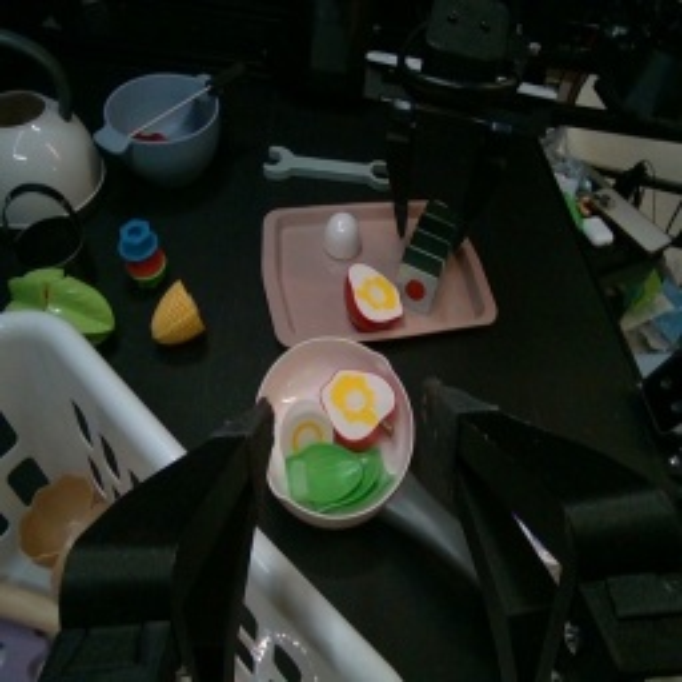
Which is nearer in depth, the plate seen at column 342, row 438 or the spot at column 574, row 366? Tell me briefly.
=> It's the plate seen at column 342, row 438.
Tell me the depth offset from the spot at column 582, row 390 to the spot at column 257, row 193. I need it in m. Tell me briefly.
=> The gap is 0.101 metres.
Depth to the spot at column 334, row 182, please. I need it in m. Tell me briefly.
=> Close to 0.498 metres.
The spot at column 424, row 467 vs the spot at column 598, row 337: is the first one farther from the camera?
=> Nope.
How far is the spot at column 299, row 379 away from the spot at column 334, row 182? I need it in m. Tell me briefly.
=> Estimated: 0.236 metres.
what depth is the spot at column 299, row 379 at
I need it in m. Tell me briefly.
=> Depth: 0.333 metres.
